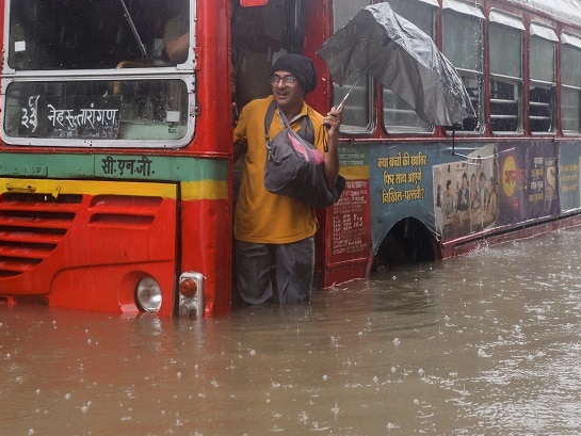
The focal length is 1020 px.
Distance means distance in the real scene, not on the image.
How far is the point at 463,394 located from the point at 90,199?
2398 millimetres

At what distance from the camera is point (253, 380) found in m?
4.71

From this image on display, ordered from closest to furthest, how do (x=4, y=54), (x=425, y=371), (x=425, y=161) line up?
(x=425, y=371) < (x=4, y=54) < (x=425, y=161)

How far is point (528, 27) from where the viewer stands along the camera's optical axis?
9984 mm

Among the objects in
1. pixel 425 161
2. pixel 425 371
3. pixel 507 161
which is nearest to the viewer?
pixel 425 371

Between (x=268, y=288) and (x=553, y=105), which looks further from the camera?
(x=553, y=105)

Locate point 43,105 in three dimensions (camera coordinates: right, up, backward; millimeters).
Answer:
(-1436, 656, -5902)

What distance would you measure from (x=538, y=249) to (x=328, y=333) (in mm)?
4712

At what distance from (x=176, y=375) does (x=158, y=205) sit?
46.0 inches

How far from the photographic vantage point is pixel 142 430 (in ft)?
12.9

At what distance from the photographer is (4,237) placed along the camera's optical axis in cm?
596

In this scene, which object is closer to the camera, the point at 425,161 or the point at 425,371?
the point at 425,371

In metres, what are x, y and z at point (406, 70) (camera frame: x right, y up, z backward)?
(0.71, 0.90, -6.23)

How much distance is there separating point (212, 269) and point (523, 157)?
5404 millimetres

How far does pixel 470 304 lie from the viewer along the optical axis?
695 centimetres

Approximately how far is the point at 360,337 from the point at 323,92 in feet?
5.42

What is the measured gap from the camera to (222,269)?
5621 mm

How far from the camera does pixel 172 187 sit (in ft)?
18.1

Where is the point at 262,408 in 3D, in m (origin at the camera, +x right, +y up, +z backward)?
(-0.11, -0.78, -4.27)

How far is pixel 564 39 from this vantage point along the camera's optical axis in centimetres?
1116

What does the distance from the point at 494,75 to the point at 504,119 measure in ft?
1.73

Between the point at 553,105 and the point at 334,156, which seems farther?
the point at 553,105

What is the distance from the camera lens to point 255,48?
21.6 ft
